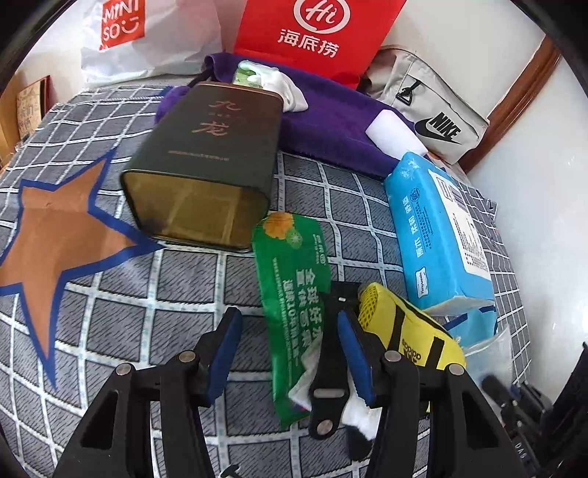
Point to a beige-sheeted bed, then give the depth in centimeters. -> I can't answer that: there isn't a beige-sheeted bed in the photo.
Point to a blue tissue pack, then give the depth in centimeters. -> [437, 231], 15.1 centimeters
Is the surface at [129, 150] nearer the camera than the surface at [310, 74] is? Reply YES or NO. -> YES
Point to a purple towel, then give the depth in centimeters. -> [330, 121], 26.6 centimeters
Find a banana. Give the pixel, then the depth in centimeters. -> I don't see any banana in this image.
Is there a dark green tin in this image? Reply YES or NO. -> YES
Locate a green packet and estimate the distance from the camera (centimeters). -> [294, 290], 12.0 centimeters
